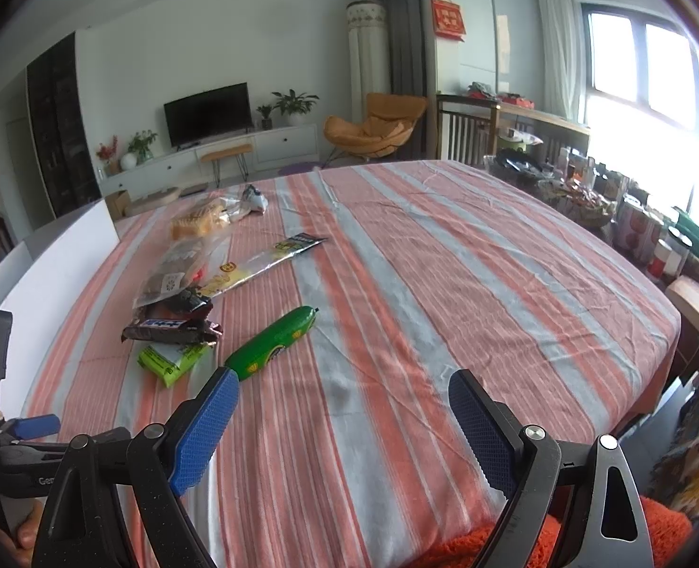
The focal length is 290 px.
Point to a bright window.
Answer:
[637,73]

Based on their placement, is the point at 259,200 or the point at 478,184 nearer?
the point at 259,200

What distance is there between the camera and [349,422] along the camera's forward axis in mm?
185

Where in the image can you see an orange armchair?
(378, 129)

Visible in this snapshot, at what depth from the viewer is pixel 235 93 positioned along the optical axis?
2.21 metres

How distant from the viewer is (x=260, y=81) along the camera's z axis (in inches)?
87.94

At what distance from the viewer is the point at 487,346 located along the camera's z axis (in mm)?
231

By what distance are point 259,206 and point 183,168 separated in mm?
2551

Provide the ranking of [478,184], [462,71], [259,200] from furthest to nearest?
[462,71] > [478,184] > [259,200]

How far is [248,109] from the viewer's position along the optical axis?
234.1cm

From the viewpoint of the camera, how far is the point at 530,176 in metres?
0.72

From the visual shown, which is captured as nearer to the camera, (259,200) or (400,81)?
(259,200)

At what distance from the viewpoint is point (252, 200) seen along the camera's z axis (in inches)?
18.41

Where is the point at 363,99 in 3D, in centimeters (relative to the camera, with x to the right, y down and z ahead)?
(14.6, -175.4, 239.1)

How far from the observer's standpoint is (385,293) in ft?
0.97

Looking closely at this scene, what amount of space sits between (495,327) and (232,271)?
0.863 feet

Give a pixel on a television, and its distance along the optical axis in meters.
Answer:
(208, 114), 2.235 meters

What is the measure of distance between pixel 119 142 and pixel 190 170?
3.172 ft

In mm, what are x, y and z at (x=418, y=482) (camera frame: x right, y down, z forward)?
(44, 121, 146)

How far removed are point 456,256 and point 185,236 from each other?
37.5 centimetres
